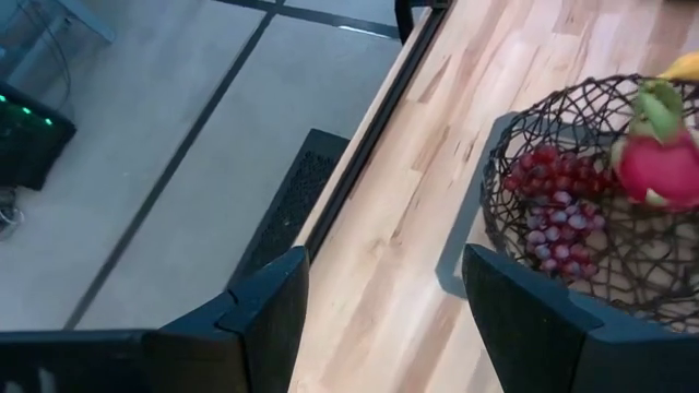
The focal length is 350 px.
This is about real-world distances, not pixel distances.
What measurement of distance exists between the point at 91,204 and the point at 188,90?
2.882ft

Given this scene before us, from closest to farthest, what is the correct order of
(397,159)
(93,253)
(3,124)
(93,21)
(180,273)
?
(397,159), (180,273), (93,253), (3,124), (93,21)

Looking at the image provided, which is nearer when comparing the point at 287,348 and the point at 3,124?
the point at 287,348

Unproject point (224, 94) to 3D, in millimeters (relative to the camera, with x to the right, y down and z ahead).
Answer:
(-741, -610, 2029)

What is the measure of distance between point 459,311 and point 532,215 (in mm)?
159

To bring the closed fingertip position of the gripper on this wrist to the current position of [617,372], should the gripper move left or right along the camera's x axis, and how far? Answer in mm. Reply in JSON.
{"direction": "right", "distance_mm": 29}

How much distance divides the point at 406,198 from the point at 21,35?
3092 millimetres

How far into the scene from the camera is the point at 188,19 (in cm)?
240.8

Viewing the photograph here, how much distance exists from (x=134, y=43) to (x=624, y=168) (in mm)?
3001

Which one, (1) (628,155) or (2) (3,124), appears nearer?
(1) (628,155)

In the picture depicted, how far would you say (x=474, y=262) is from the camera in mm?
98

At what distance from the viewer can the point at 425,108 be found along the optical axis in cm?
60.4

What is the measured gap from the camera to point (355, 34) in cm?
190.3

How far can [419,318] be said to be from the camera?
48.8cm

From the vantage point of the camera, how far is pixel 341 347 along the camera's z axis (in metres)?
0.505

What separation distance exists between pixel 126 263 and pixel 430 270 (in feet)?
6.010

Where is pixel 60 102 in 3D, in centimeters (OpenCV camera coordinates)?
(-206.8, -69.4, 247.2)

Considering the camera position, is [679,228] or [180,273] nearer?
[679,228]

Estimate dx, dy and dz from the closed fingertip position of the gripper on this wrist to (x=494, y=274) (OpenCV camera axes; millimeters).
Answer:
(25, -1, -23)

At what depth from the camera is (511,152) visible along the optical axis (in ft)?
1.745

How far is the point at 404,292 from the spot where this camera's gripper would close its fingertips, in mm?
418

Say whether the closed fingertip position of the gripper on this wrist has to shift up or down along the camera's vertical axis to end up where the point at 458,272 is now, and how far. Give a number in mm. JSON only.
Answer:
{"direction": "down", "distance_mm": 82}

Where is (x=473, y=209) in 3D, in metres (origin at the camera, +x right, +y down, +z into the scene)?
(0.177, 0.013, 0.520)

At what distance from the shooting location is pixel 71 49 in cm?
266.5

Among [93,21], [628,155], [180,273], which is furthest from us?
[93,21]

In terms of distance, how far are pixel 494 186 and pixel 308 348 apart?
13.62 inches

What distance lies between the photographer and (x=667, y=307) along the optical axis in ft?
1.335
